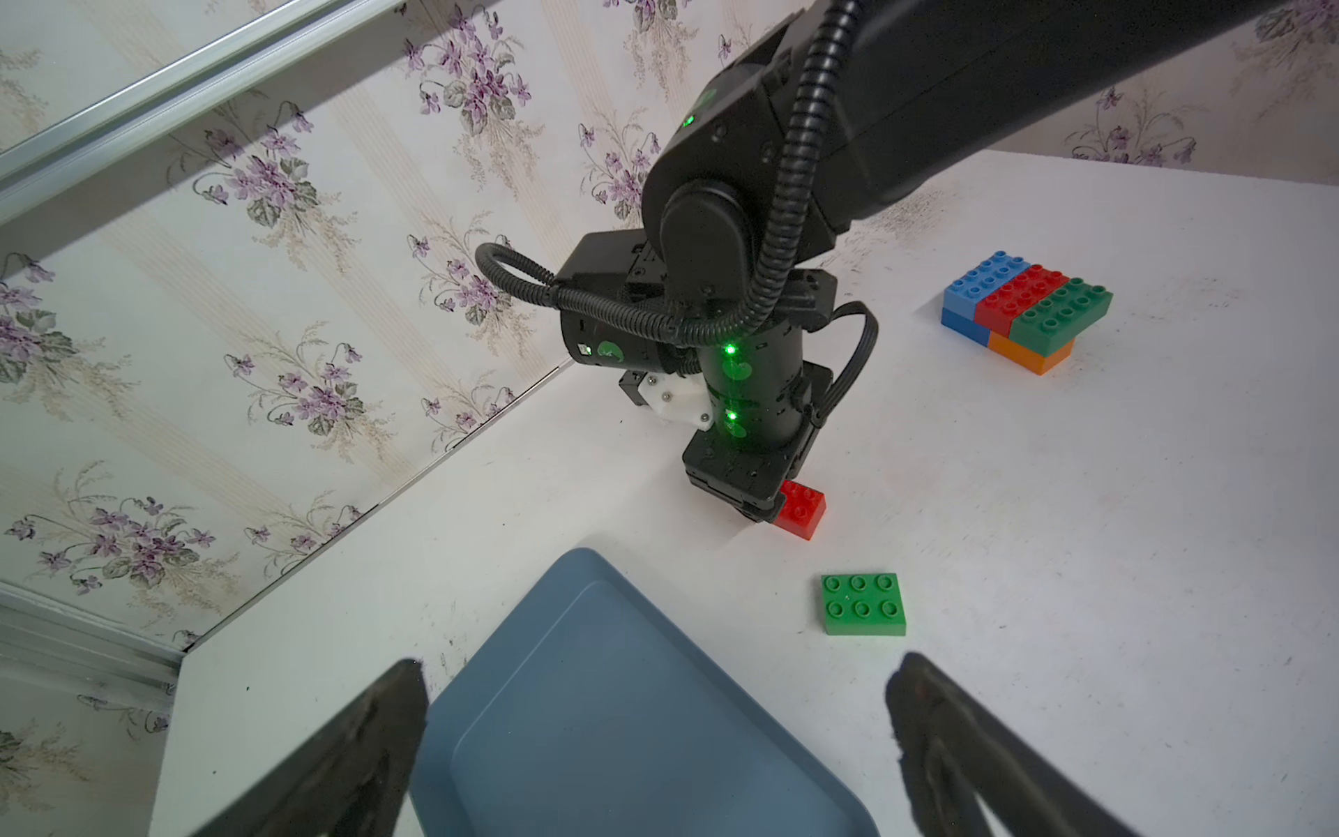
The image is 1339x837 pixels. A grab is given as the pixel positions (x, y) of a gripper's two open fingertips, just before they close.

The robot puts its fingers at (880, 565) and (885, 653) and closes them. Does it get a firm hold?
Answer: Yes

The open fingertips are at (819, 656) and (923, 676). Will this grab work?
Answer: No

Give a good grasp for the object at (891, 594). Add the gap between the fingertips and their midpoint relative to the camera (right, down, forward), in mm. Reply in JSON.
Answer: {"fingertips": [[856, 567], [868, 653]], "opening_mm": 54, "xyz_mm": [135, 123, 316]}

